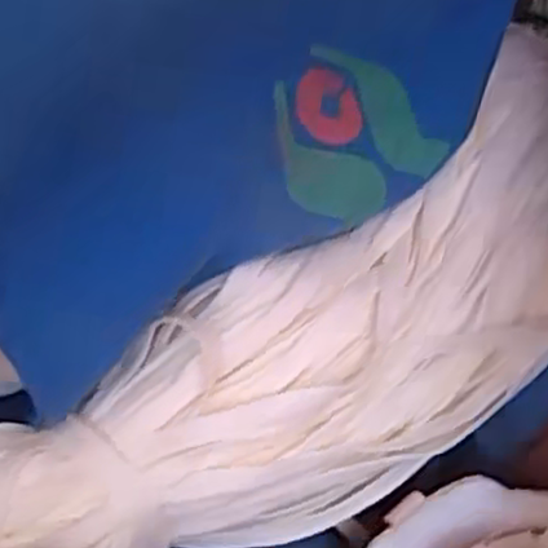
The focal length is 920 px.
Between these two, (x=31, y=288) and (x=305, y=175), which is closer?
(x=31, y=288)

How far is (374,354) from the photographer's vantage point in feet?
0.995

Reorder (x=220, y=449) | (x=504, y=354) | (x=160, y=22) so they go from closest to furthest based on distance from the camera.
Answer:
(x=160, y=22), (x=220, y=449), (x=504, y=354)

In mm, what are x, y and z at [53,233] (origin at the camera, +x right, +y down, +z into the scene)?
(-59, -11, 247)

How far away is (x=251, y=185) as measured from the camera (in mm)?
285

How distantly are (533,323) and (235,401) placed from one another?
12.0 cm

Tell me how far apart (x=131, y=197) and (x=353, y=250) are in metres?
0.089

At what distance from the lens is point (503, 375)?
1.085ft

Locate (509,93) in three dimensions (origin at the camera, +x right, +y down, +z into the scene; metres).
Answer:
(0.092, -0.070, 0.370)

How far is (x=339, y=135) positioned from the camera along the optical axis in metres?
0.304

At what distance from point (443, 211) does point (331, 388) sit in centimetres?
8.2

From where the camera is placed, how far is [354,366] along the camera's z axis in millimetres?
302

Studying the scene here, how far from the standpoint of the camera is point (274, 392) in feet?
0.958

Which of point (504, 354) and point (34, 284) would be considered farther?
point (504, 354)

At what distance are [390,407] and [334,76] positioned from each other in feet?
0.364

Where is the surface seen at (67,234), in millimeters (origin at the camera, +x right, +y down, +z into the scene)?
(-55, -10, 249)

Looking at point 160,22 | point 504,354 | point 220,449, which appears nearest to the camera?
point 160,22

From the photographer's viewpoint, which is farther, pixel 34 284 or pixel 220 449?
pixel 220 449

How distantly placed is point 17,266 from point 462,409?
0.164 m

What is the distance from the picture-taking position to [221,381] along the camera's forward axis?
28.6cm

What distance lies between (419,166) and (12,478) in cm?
16.8

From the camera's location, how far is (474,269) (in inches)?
13.07

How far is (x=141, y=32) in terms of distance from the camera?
0.242 meters
